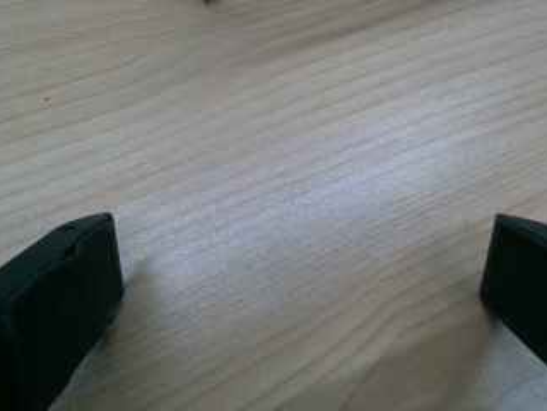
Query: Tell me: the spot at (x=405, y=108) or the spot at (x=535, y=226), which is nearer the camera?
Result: the spot at (x=535, y=226)
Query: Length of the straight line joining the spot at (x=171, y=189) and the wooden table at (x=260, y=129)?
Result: 35 mm
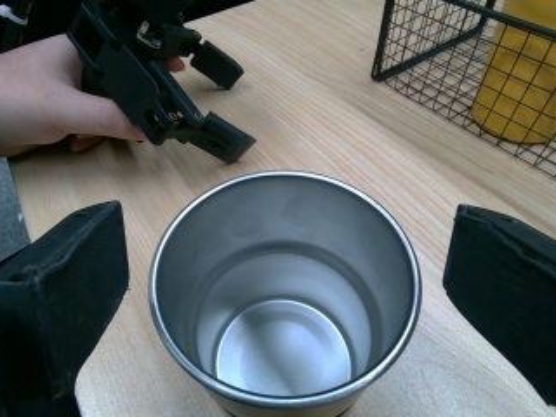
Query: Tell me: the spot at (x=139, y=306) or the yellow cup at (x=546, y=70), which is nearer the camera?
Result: the spot at (x=139, y=306)
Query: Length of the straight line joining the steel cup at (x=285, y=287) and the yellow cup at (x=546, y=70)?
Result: 198 mm
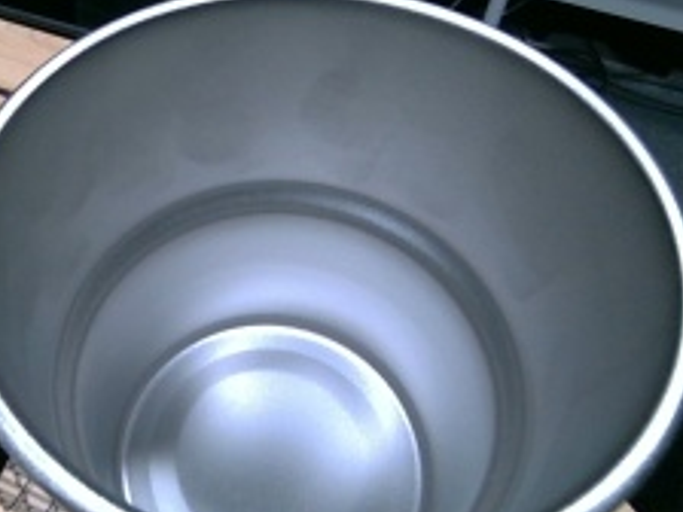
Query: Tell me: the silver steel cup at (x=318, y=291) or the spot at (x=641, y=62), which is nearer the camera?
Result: the silver steel cup at (x=318, y=291)
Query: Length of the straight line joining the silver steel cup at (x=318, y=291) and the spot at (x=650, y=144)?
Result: 1748 mm
